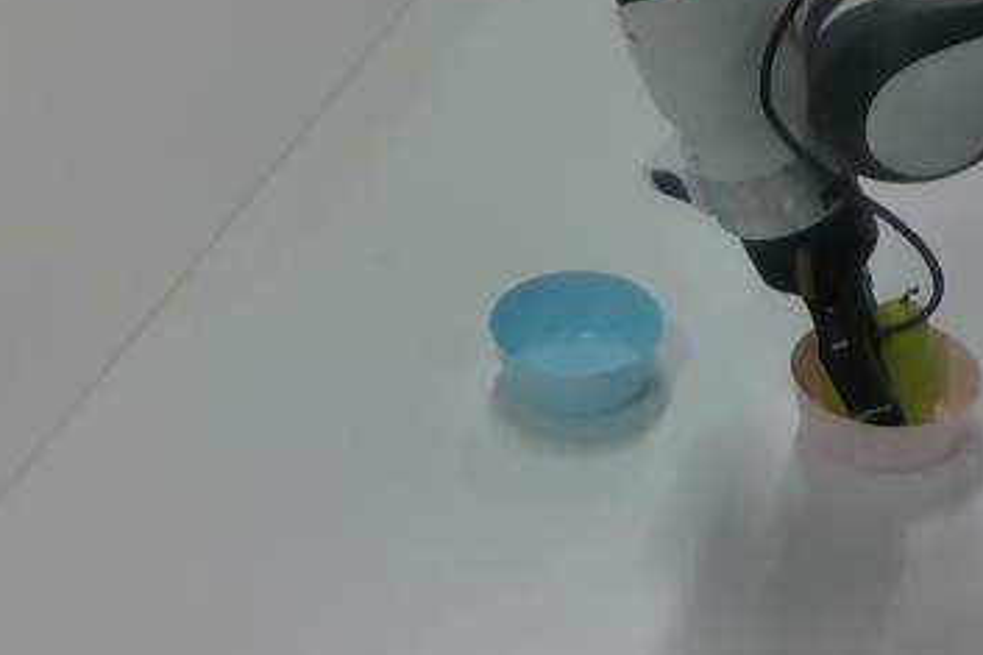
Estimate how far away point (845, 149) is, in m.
0.812
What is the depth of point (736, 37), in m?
0.855
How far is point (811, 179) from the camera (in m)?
0.915
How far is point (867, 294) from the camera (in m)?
0.994
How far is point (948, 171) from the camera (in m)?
0.806
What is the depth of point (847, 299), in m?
0.978
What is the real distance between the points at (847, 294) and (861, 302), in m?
0.022
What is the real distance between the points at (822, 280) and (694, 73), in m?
0.167
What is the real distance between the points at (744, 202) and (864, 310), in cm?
12.5
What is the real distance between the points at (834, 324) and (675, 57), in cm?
20.8
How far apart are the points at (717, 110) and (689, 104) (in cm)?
1.5
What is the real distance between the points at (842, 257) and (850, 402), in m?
0.089
